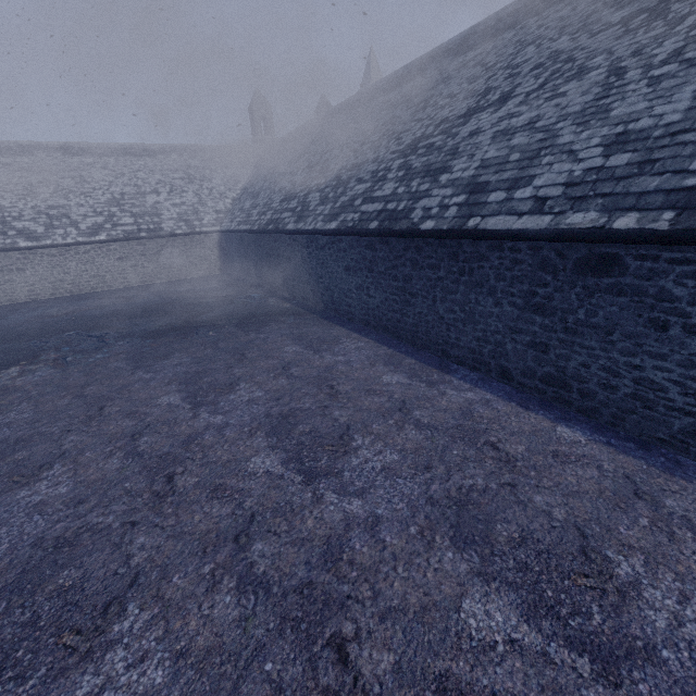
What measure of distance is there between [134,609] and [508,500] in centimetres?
411

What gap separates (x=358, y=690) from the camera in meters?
2.63

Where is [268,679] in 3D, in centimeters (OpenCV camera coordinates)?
(-63, 260, 273)

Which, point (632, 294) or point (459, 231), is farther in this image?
point (459, 231)

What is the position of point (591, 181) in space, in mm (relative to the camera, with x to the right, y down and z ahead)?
(3648, -2505, 5223)

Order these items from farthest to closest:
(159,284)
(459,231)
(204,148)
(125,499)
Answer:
(204,148) → (159,284) → (459,231) → (125,499)

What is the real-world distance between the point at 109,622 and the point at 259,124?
33.5 m

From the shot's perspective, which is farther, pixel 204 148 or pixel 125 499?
pixel 204 148

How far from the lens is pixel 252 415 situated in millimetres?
6414

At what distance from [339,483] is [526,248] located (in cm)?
478

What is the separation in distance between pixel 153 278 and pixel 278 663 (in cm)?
2411

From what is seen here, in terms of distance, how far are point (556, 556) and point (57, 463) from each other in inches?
275

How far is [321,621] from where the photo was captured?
3.09 m

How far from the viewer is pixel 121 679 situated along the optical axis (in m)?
2.80

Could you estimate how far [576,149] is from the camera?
574cm

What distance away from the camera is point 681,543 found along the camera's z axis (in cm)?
353

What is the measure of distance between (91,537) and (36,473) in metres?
2.12

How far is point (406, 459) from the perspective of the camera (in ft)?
16.4

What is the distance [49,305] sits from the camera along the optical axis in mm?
18078

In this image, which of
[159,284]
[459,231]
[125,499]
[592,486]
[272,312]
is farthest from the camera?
[159,284]

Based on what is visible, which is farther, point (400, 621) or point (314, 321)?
point (314, 321)

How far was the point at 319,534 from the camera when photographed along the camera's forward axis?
393 cm

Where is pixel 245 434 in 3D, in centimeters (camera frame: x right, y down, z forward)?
(-174, 146, 588)
